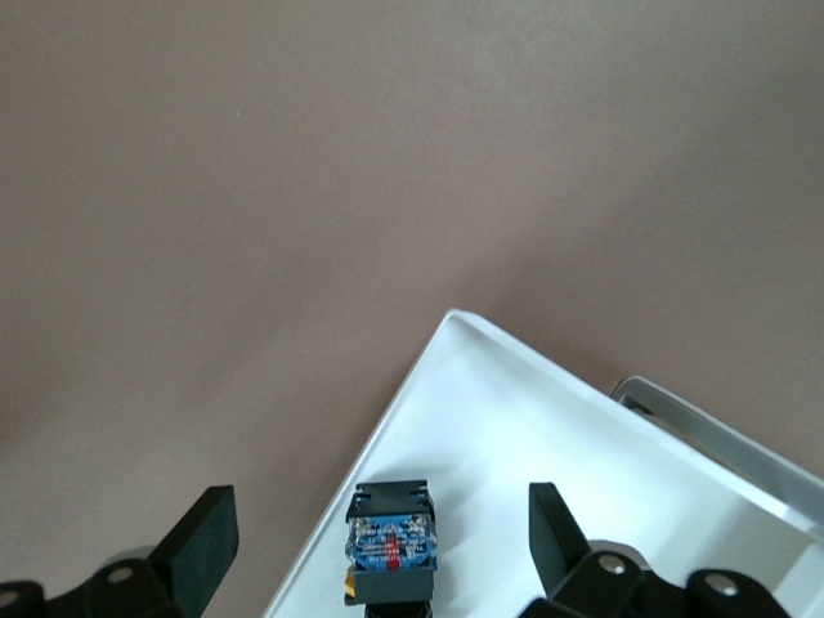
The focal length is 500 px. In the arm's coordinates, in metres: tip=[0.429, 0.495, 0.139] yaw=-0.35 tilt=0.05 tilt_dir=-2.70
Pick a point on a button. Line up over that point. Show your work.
Button: pixel (393, 542)
Going straight down, the gripper lands at: (394, 423)
Offset right in the picture ≈ 0.000 m
Offset up in the picture ≈ -0.040 m
Picture right, in the arm's axes = (cos(yaw), sin(yaw)) = (cos(-0.35), sin(-0.35)) = (0.939, -0.343)
Picture up, in the arm's axes = (-sin(yaw), cos(yaw)) = (0.343, 0.939)
Move = offset right × picture right + offset up × picture up = 0.000 × (0.939, -0.343) + (-0.040) × (0.343, 0.939) = (-0.014, -0.038) m
New position = tip + move = (0.429, 0.495) + (-0.014, -0.038) = (0.415, 0.457) m
Distance to move = √((-0.014)² + (-0.038)²) = 0.040 m
Lined up to begin with (within 0.02 m)? 0.040 ≥ 0.02, so no
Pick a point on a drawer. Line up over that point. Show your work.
Drawer: pixel (541, 426)
Going straight down, the gripper lands at: (394, 423)
Offset right in the picture ≈ 0.066 m
Offset up in the picture ≈ -0.003 m
Picture right, in the arm's axes = (cos(yaw), sin(yaw)) = (cos(-0.35), sin(-0.35)) = (0.939, -0.343)
Picture up, in the arm's axes = (-sin(yaw), cos(yaw)) = (0.343, 0.939)
Move = offset right × picture right + offset up × picture up = 0.066 × (0.939, -0.343) + (-0.003) × (0.343, 0.939) = (0.061, -0.025) m
New position = tip + move = (0.429, 0.495) + (0.061, -0.025) = (0.490, 0.470) m
Distance to move = √(0.061² + (-0.025)²) = 0.066 m
Lined up to begin with (within 0.02 m)? 0.066 ≥ 0.02, so no
